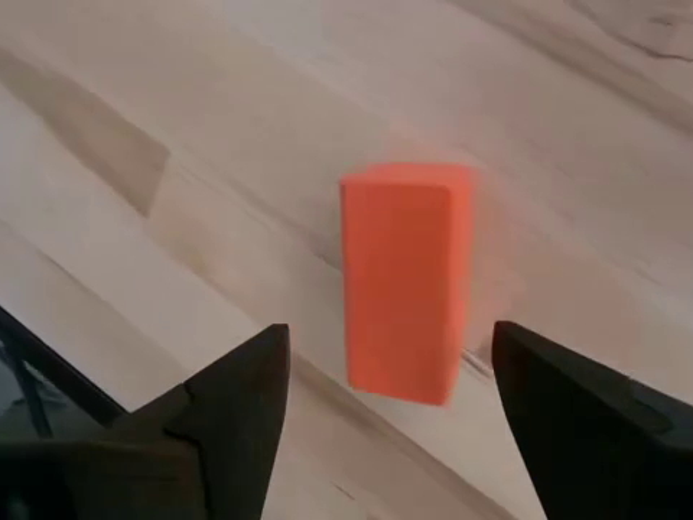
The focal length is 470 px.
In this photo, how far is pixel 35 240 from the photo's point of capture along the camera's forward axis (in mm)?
212

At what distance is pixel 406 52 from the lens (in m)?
0.128

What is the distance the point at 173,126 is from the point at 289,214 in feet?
0.171

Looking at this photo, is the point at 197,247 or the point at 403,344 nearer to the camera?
the point at 403,344

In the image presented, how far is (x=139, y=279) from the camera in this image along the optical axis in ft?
0.639

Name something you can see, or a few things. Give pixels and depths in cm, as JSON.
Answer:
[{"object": "loose red-orange block", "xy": [403, 275], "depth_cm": 11.7}]

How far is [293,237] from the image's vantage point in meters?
0.160

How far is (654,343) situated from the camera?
12.8cm

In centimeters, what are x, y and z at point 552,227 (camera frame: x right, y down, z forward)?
(5.7, -0.9, 12.8)

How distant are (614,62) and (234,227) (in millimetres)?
124

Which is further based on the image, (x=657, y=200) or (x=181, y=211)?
(x=181, y=211)

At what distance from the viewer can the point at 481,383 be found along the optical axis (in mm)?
152

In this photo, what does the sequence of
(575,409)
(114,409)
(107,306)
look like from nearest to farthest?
1. (575,409)
2. (107,306)
3. (114,409)

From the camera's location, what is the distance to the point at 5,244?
8.71 inches

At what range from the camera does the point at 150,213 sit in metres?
0.181

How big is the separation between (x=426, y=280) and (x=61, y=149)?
160 millimetres

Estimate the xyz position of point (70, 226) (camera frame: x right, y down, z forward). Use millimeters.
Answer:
(-118, -15, 200)
